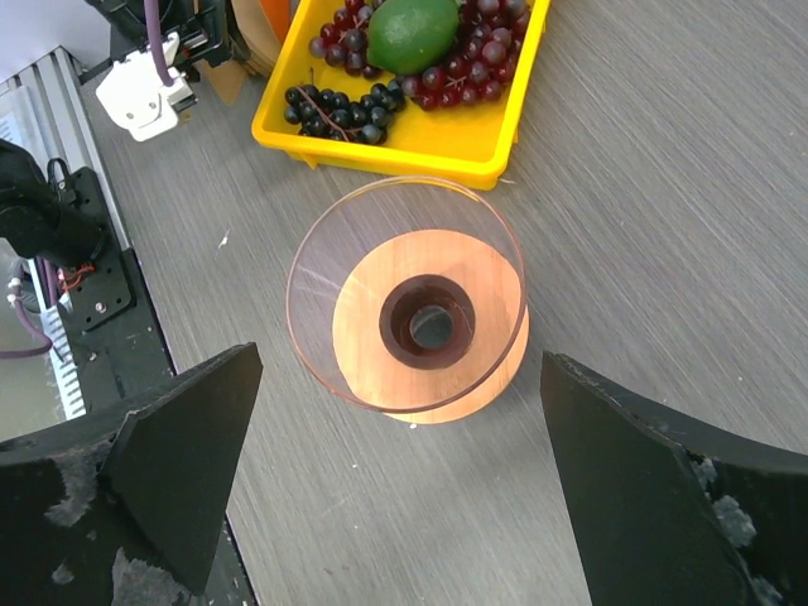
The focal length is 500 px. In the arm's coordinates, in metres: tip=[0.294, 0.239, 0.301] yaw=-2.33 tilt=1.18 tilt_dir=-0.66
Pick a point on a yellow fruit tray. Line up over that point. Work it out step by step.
Yellow fruit tray: at (458, 144)
Going straight down, the gripper lands at: (454, 406)
Gap right in the image ~ -0.006 m
Gap up in the image ~ 0.260 m
Image right, in the arm's axes = (cos(yaw), sin(yaw)) = (cos(-2.33), sin(-2.33)) = (-0.688, -0.725)
Image up, in the arm's axes = (-sin(yaw), cos(yaw)) = (0.725, -0.688)
Move = gap right * image right + gap up * image up = -0.006 * (-0.688, -0.725) + 0.260 * (0.725, -0.688) = (0.193, -0.175) m
Target = tip + move = (0.294, 0.239) + (0.193, -0.175) = (0.487, 0.064) m
Distance to move = sqrt(0.193**2 + (-0.175)**2) = 0.261 m
Already lined up (within 0.02 m)? 0.261 >= 0.02, so no
